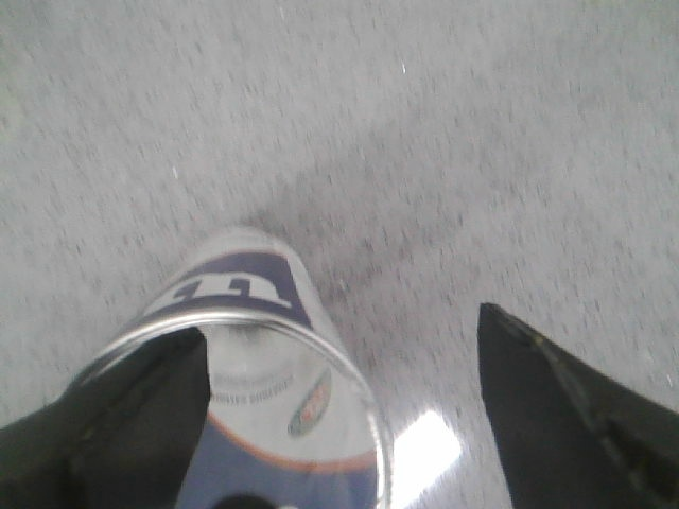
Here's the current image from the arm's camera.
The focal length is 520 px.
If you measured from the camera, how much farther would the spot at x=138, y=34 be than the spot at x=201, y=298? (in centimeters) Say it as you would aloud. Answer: Twenty-one centimetres.
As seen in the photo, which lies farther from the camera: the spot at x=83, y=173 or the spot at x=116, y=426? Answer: The spot at x=83, y=173.
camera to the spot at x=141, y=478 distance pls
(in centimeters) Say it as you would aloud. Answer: Eight centimetres.
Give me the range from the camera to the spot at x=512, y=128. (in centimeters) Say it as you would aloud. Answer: Thirty-six centimetres.
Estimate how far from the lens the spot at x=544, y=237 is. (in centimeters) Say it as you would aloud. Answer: Thirty-four centimetres.
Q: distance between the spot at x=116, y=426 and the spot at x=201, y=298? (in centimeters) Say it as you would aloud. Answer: Eight centimetres.
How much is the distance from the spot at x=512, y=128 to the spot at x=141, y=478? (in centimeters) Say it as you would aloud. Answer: Thirty-three centimetres.
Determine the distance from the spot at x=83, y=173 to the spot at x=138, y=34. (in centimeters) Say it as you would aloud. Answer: Eleven centimetres.
